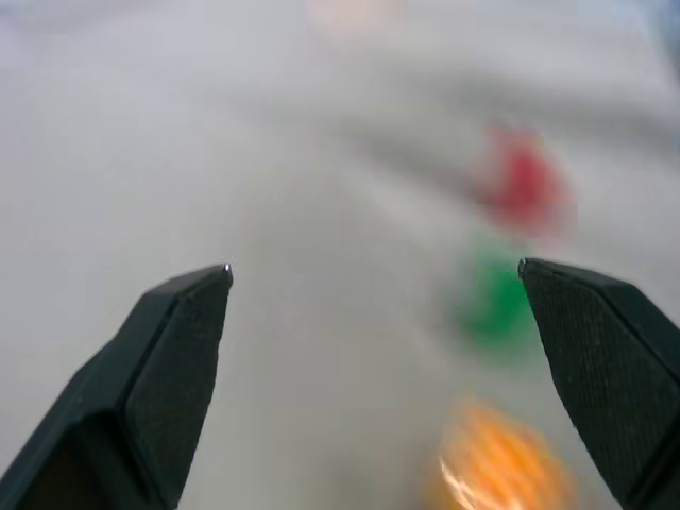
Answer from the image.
For this image, determine the depth of the spot at x=205, y=401. Report lengths in inches. Answer in JSON.

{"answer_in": 3.2}

Could you estimate how far the spot at x=633, y=437 is from the camera (inches)? Answer in JSON.

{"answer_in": 2.5}

From this vantage point, how far off is the spot at x=667, y=333 (inches)? Answer in JSON.

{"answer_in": 2.5}

How far into the scene is the spot at x=172, y=288, counting from the camera (inches)? Answer in JSON.

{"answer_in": 3.0}

Along the viewing direction, how far away is the spot at x=83, y=376 (inches)? Answer in JSON.

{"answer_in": 2.4}

Find the distance between the spot at x=633, y=437 and the spot at x=205, y=401. Report lengths in inches. Answer in JSON.

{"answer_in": 2.9}

